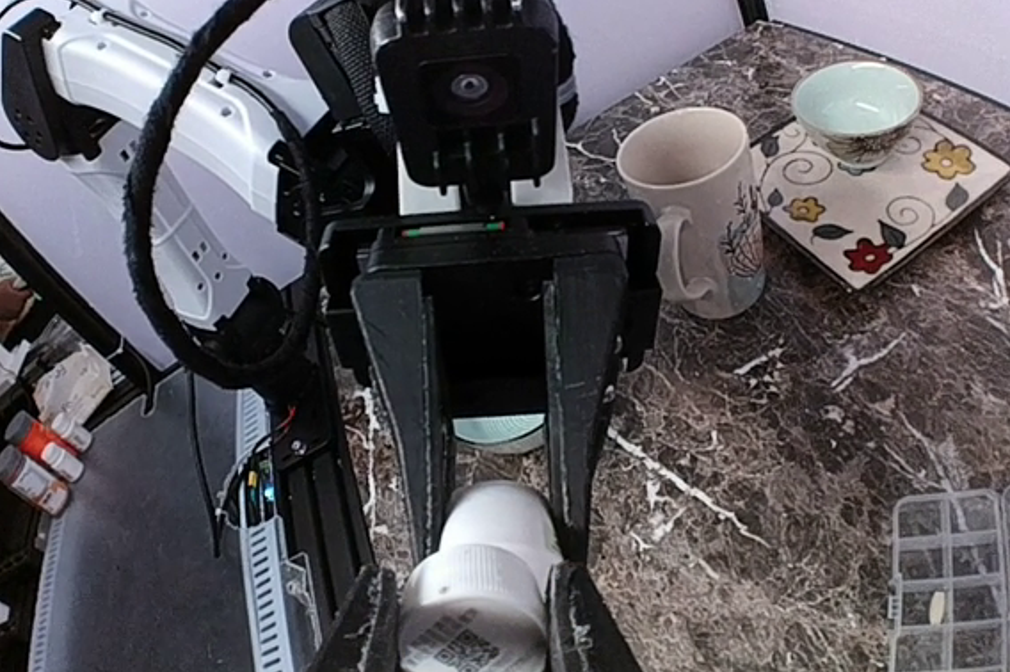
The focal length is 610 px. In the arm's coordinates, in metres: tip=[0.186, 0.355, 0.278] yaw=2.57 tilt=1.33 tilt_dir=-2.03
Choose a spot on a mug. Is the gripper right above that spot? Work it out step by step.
Mug: at (687, 160)
Spot straight below the gripper: (473, 591)
Error right in the picture ≈ 0.095 m
Error up in the picture ≈ 0.337 m
Picture right, in the arm's axes = (cos(yaw), sin(yaw)) = (cos(2.57), sin(2.57)) = (-0.841, 0.541)
Picture up, in the arm's axes = (-sin(yaw), cos(yaw)) = (-0.541, -0.841)
Move = error right × picture right + error up × picture up = 0.095 × (-0.841, 0.541) + 0.337 × (-0.541, -0.841) = (-0.262, -0.232) m
New position = tip + move = (0.186, 0.355) + (-0.262, -0.232) = (-0.076, 0.123) m
Distance to move = √((-0.262)² + (-0.232)²) = 0.350 m
Lined up (within 0.02 m)? 0.350 ≥ 0.02, so no
